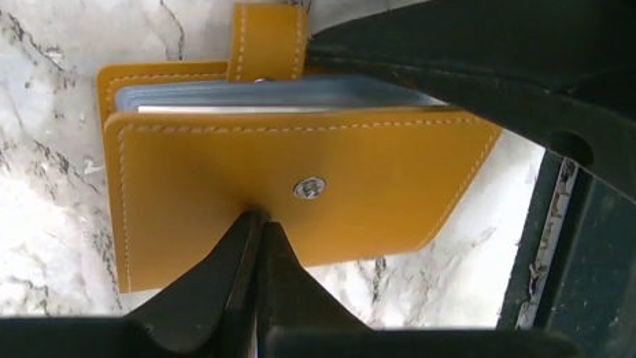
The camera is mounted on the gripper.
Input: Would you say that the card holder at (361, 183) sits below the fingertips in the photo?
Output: no
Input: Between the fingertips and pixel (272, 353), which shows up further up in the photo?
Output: the fingertips
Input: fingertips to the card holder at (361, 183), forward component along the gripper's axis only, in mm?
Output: 13 mm
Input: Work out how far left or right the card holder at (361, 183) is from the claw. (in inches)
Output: 1.1 in to the right
